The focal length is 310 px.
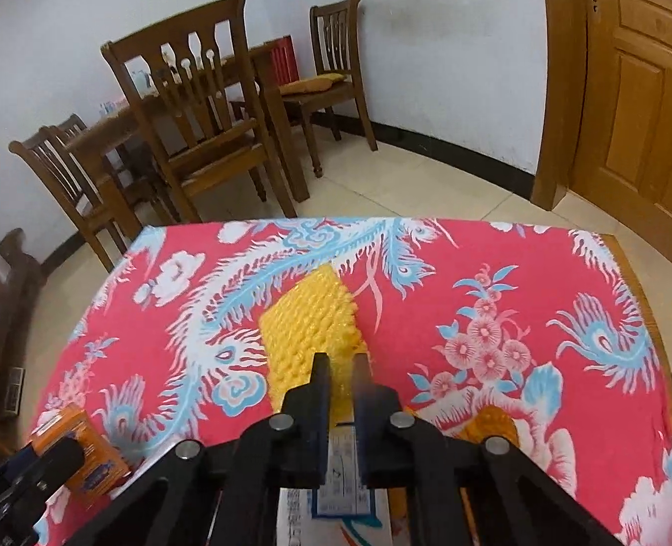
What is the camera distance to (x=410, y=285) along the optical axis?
21.6cm

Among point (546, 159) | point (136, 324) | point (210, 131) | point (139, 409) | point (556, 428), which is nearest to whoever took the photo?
point (556, 428)

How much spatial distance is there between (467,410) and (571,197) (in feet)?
4.709

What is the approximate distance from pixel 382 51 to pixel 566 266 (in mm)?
1546

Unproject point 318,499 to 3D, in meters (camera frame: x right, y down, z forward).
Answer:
(-0.008, 0.098, 0.106)

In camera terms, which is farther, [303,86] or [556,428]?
[303,86]

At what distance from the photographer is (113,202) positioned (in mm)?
853

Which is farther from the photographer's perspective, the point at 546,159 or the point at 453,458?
the point at 546,159

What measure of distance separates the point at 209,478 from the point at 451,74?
4.809ft

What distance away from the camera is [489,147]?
45.21 inches

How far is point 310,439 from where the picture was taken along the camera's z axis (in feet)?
0.236

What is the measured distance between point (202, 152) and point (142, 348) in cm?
78.9

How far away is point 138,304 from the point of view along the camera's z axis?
10.26 inches

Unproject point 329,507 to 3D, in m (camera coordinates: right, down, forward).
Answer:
(-0.003, 0.100, 0.102)

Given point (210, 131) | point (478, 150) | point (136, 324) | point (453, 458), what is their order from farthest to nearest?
point (478, 150) > point (210, 131) > point (136, 324) > point (453, 458)

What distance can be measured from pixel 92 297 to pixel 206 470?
71.73 inches

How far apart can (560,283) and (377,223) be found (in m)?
0.167

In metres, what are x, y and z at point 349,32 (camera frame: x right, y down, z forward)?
(0.064, -1.192, 1.166)

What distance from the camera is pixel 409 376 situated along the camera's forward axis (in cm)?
16.9

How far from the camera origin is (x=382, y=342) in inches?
7.42

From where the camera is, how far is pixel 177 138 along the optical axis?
81.4 centimetres

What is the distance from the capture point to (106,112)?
1237 mm

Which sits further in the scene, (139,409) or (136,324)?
(136,324)
